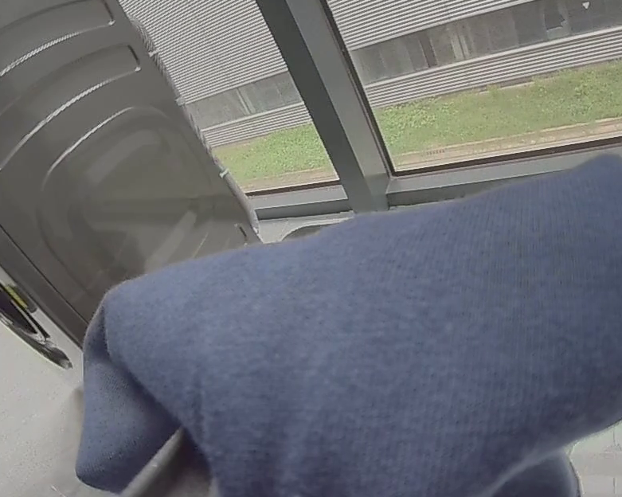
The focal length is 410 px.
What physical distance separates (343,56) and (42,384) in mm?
1268

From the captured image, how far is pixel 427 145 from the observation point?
3.370 feet

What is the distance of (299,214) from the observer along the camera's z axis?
1.239 metres

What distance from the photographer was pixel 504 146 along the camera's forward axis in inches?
37.52

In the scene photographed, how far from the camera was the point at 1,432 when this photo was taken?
100.7 cm

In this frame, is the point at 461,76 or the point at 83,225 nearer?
the point at 83,225

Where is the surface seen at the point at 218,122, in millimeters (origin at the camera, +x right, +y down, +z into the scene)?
(-280, -378, 1194)

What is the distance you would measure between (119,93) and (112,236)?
21.4 centimetres

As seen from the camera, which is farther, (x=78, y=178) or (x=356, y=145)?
(x=356, y=145)

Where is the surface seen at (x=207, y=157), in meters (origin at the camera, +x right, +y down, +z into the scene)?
(-0.182, -0.157, 0.699)

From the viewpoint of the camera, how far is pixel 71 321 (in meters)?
0.496

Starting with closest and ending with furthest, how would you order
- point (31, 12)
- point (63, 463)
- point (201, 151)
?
point (31, 12) → point (201, 151) → point (63, 463)

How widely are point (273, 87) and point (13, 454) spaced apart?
1229mm

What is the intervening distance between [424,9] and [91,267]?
2.639 ft

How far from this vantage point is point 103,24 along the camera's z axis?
1.671 feet

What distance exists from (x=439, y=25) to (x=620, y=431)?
81.8 centimetres

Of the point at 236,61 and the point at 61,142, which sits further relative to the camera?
the point at 236,61

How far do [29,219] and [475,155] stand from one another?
0.959 metres

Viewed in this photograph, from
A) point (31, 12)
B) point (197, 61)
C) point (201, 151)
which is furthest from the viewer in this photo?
point (197, 61)

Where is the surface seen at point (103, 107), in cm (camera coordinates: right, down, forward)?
(-29.8, -19.3, 52.5)

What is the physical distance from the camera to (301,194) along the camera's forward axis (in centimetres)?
124.3

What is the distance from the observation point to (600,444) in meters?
0.514

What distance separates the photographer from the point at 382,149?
3.497 ft
